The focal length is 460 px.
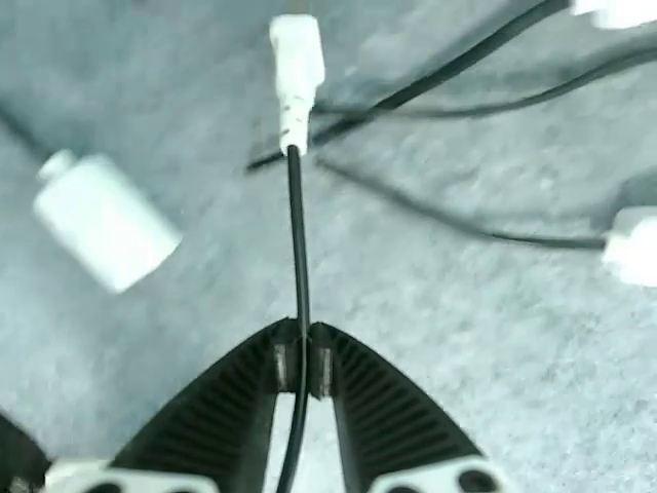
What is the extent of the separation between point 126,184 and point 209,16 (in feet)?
0.247

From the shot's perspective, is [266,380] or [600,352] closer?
[266,380]

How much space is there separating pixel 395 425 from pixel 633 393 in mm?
213

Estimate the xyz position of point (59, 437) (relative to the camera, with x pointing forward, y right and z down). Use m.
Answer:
(0.256, -0.155, 0.105)

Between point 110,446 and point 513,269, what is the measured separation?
23.5 cm

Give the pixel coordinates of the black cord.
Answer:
(296, 236)

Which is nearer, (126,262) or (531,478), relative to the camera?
(126,262)

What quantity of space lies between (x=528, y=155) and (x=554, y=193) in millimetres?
21

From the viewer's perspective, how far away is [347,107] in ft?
0.577

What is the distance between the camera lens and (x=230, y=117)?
0.179m

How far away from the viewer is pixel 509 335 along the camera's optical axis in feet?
0.733

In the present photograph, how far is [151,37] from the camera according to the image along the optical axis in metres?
0.166

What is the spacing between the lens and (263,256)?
0.676ft

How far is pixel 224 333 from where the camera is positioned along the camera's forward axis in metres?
0.225

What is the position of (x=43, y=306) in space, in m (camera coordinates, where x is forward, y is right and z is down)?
(0.220, -0.140, 0.028)

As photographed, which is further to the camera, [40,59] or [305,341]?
[40,59]

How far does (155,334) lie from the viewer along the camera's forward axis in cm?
22.6

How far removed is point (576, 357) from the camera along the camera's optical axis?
0.757 feet
